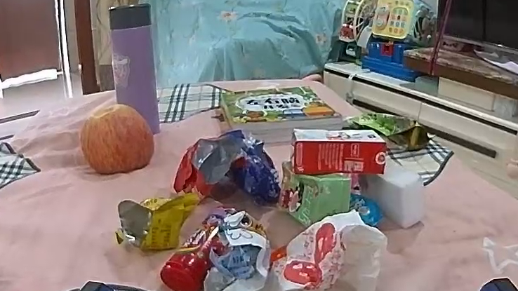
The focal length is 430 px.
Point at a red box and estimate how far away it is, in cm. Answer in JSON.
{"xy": [317, 149], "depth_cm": 38.5}
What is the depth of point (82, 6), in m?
2.273
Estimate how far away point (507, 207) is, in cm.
42.2
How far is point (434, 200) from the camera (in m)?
0.451
